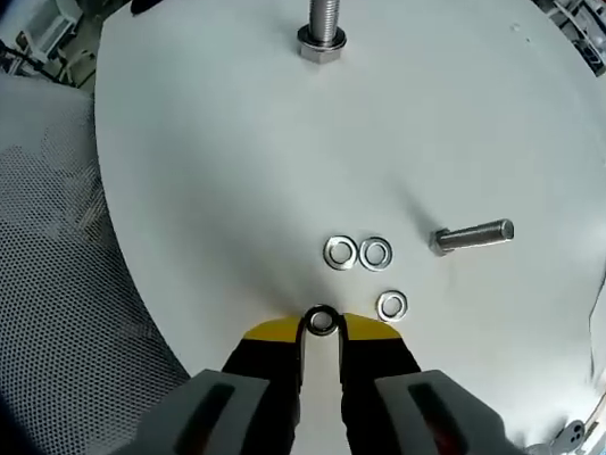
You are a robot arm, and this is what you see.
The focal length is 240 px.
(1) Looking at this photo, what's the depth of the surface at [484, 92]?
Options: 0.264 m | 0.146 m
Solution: 0.146 m
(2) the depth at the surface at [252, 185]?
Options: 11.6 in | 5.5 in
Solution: 5.5 in
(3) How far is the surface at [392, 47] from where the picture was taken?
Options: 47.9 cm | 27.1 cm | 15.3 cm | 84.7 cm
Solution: 15.3 cm
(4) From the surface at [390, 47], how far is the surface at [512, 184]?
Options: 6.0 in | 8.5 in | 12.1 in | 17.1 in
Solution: 6.0 in
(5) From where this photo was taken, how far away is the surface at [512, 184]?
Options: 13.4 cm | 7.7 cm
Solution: 13.4 cm
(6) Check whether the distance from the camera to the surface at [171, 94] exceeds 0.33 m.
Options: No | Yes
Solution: No
